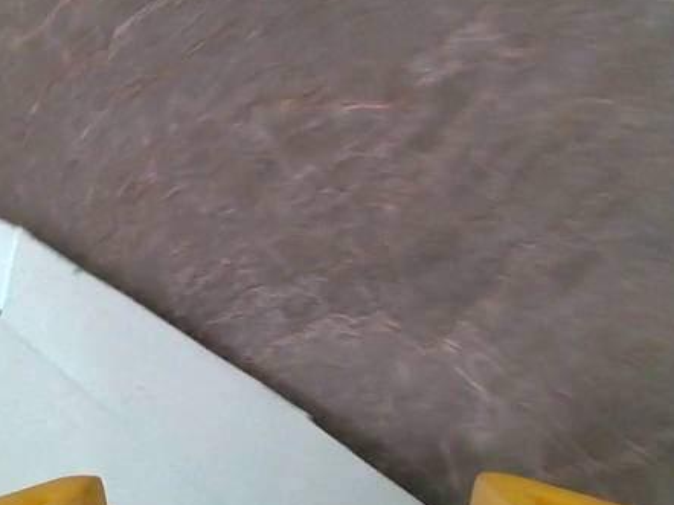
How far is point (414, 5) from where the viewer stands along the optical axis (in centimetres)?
18.3

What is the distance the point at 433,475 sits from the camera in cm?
15.1

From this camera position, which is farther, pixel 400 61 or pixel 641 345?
pixel 400 61

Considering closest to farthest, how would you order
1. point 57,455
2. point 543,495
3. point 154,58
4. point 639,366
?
point 543,495
point 639,366
point 57,455
point 154,58

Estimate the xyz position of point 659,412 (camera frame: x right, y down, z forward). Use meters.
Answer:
(0.070, 0.035, 0.135)

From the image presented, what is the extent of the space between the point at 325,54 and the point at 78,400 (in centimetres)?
14.7

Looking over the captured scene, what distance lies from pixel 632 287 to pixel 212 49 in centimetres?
15.6

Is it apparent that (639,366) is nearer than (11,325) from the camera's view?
Yes

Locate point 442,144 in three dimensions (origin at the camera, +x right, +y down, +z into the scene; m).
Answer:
(0.029, -0.030, 0.170)

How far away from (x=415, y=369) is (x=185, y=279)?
8.4 cm

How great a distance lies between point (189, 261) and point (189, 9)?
0.098 meters

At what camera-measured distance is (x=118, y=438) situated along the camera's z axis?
0.194m

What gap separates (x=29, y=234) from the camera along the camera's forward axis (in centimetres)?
23.4

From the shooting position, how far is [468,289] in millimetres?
158

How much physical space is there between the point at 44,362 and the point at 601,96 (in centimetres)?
20.3

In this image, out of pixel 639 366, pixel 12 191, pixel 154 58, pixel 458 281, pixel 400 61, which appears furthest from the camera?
pixel 12 191

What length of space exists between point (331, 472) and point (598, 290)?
0.082 meters

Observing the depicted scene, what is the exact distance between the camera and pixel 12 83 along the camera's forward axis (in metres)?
0.262

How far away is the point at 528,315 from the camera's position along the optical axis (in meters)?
0.150

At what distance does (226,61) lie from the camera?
8.27 inches

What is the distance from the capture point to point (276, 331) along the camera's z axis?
17.8 cm

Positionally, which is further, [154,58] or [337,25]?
[154,58]

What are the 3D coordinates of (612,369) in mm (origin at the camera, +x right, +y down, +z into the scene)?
(63, 27, 140)
